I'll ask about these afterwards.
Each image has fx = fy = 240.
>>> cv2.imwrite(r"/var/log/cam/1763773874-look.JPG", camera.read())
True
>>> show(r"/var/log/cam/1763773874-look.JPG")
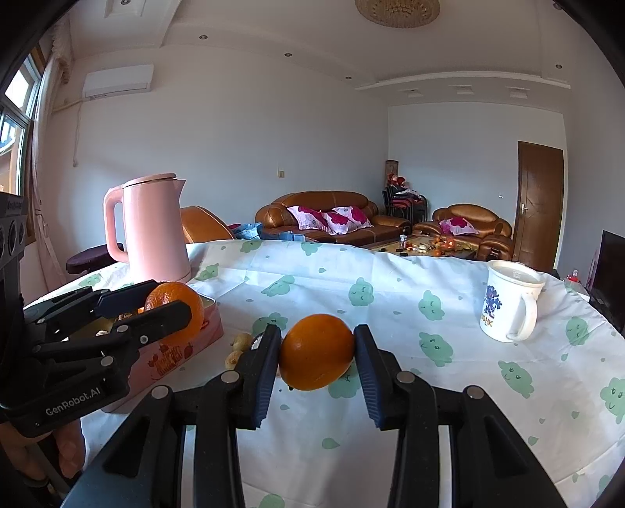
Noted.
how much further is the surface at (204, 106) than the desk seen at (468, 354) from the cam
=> 5.8ft
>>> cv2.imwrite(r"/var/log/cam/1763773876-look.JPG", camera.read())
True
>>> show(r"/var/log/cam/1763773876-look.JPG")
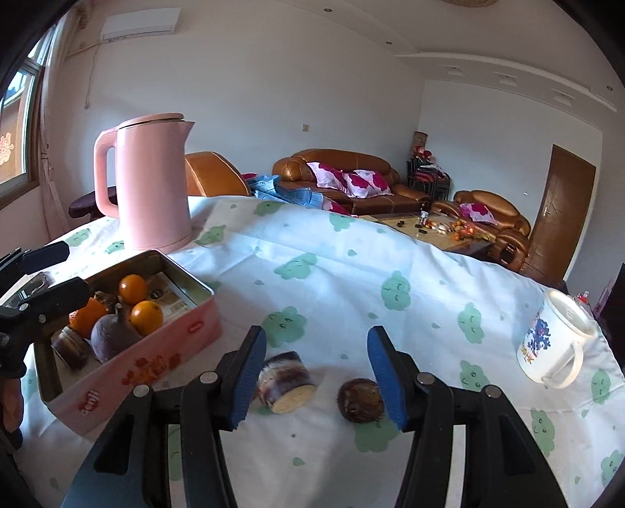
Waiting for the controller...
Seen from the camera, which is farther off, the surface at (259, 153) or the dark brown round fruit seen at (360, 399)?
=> the surface at (259, 153)
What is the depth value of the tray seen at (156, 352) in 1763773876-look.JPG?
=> 0.5ft
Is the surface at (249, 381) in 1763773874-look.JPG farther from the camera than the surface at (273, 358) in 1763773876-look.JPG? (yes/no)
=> no
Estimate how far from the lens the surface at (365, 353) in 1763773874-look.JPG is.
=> 0.3ft
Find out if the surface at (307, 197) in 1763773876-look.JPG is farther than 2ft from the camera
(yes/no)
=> yes
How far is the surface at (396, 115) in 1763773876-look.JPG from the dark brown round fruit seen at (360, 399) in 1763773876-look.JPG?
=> 14.3ft
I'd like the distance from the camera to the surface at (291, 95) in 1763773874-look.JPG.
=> 8.7ft
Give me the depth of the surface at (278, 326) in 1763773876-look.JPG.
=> 0.8ft
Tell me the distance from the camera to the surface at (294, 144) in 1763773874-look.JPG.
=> 9.6ft
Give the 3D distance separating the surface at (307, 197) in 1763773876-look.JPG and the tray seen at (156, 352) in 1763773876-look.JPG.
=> 4.9ft
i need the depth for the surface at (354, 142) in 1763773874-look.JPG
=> 11.9ft
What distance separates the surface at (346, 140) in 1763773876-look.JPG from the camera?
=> 9.8ft
